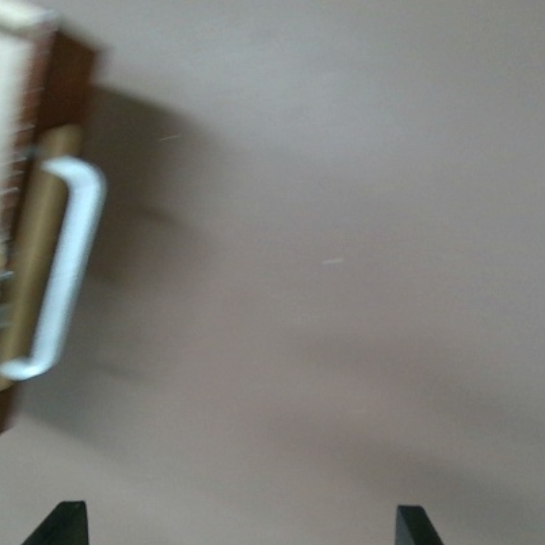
For the slowest grab of the handle, should the gripper parked at the left or right edge of the picture be used?
(A) left (B) right
B
Which way should the gripper move sideways to bump into the handle, left or right, from the camera's view?
(A) left (B) right
A
